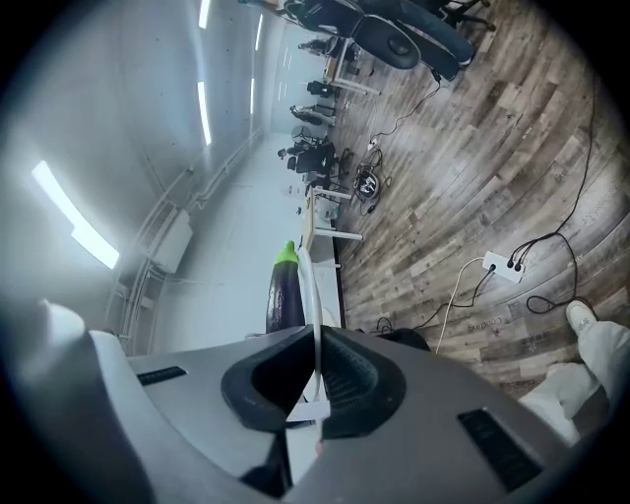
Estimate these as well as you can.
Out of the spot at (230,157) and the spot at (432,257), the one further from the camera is the spot at (230,157).
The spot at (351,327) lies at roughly 2.08 metres from the camera.
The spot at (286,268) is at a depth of 0.16 metres.
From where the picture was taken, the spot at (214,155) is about 2.97 metres away.
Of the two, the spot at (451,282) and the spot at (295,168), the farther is the spot at (295,168).
